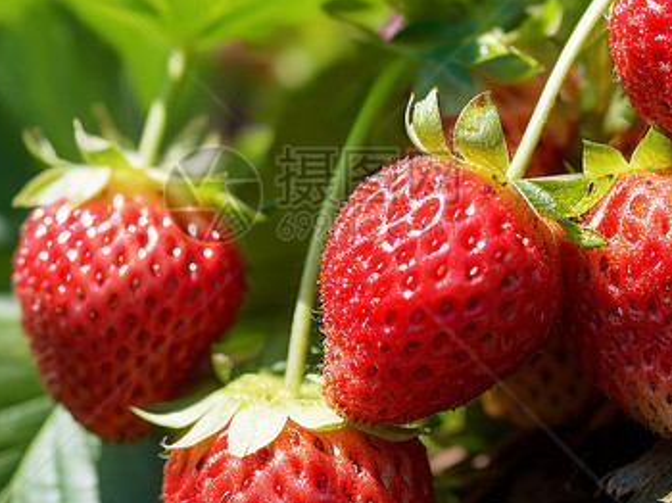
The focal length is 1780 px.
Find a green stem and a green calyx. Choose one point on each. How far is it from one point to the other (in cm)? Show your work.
Green stem: at (331, 217), depth ~ 21.7 cm
Green calyx: at (254, 413), depth ~ 20.2 cm
Gap across the image ~ 2.4 cm
Depth gap = 21.7 - 20.2 = 1.5 cm
Straight-line distance = sqrt(gap across the image**2 + depth gap**2) = sqrt(2.4**2 + 1.5**2) = 2.8 cm
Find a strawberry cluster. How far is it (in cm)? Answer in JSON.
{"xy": [463, 275], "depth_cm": 19.2}
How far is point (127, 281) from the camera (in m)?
0.214
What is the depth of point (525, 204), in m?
0.198
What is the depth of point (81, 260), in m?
0.216
